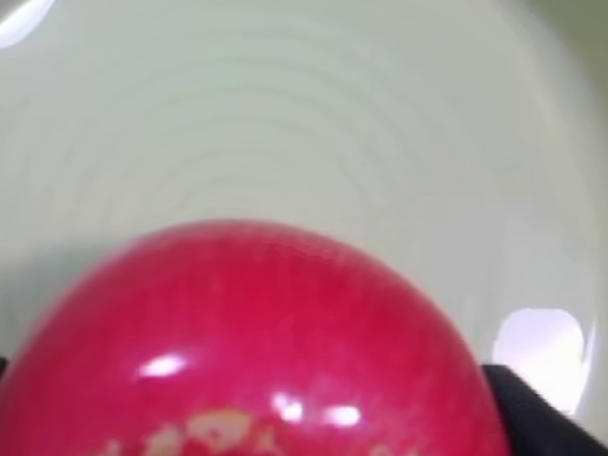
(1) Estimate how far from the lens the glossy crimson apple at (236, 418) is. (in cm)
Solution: about 7.5 cm
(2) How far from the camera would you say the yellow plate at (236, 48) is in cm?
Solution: about 16.7 cm
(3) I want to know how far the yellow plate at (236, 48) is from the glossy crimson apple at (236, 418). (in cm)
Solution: about 10.9 cm
